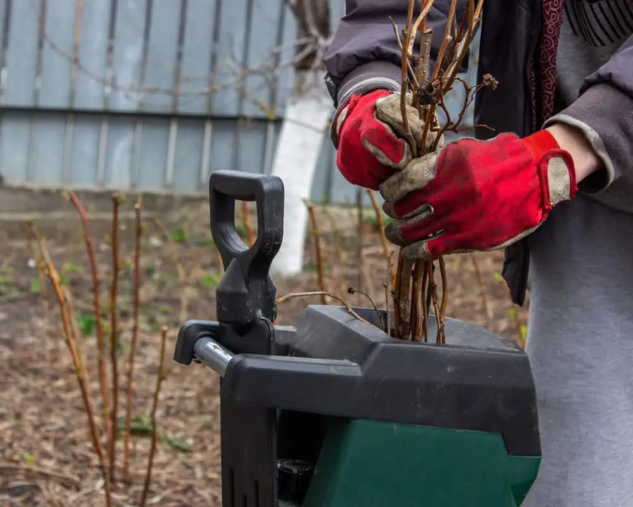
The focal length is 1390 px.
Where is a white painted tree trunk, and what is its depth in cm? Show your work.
Pixel: (299, 164)
Opposite edges: (286, 274), (311, 73)
Apparent size = sqrt((311 - 286)^2 + (274 - 73)^2) = 203 px
Physical size ≈ 64.3 cm
Distance from the camera = focal length * physical size / apparent size = 1390 * 64.3 / 203 = 440.3 cm
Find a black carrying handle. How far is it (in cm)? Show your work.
Pixel: (237, 255)
Opposite edges: (245, 173), (247, 330)
Apparent size = sqrt((247 - 245)^2 + (330 - 173)^2) = 157 px
Physical size ≈ 15.8 cm
Distance from the camera = focal length * physical size / apparent size = 1390 * 15.8 / 157 = 139.9 cm
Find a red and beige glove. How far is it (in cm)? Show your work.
Pixel: (476, 194)
Opposite edges: (387, 227), (571, 164)
Apparent size = sqrt((571 - 387)^2 + (227 - 164)^2) = 194 px
Physical size ≈ 19.3 cm
Distance from the camera = focal length * physical size / apparent size = 1390 * 19.3 / 194 = 138.3 cm
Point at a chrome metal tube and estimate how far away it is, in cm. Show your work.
Pixel: (213, 355)
Opposite edges: (196, 341), (226, 367)
Apparent size = sqrt((226 - 196)^2 + (367 - 341)^2) = 40 px
Physical size ≈ 4.0 cm
Distance from the camera = focal length * physical size / apparent size = 1390 * 4.0 / 40 = 139.0 cm
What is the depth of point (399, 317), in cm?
152.2
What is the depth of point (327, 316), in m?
1.476
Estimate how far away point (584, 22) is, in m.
1.629
